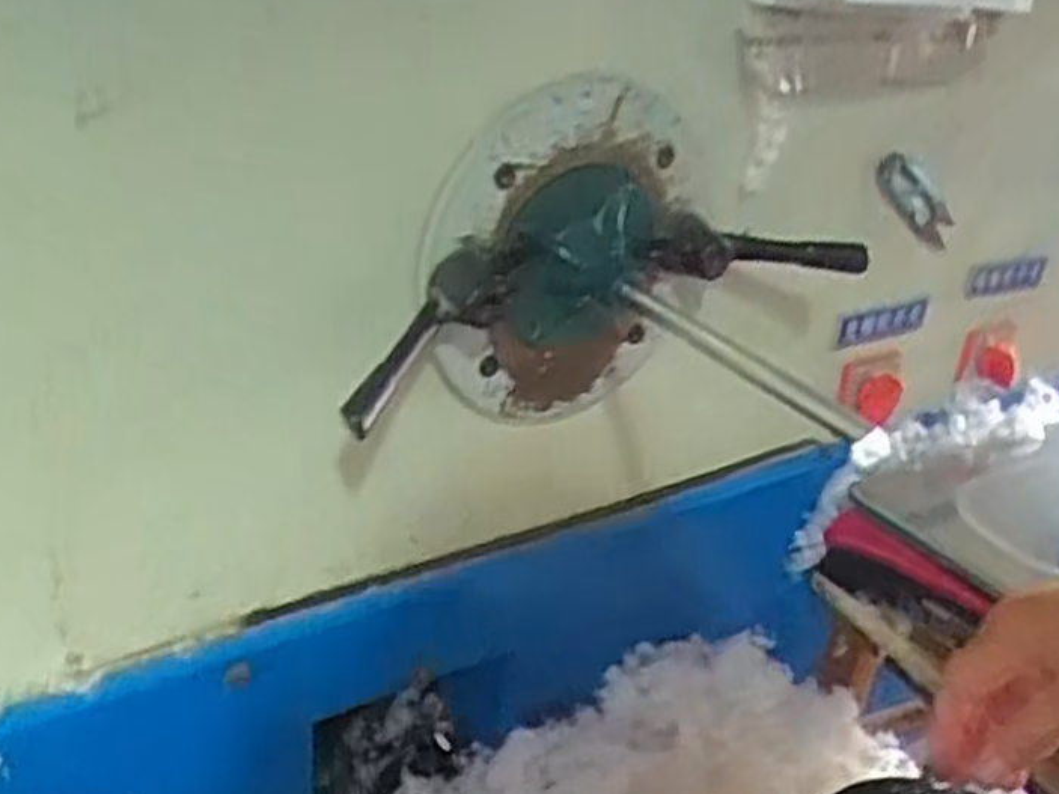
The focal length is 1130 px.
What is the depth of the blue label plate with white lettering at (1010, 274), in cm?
93.2
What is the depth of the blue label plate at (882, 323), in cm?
86.7
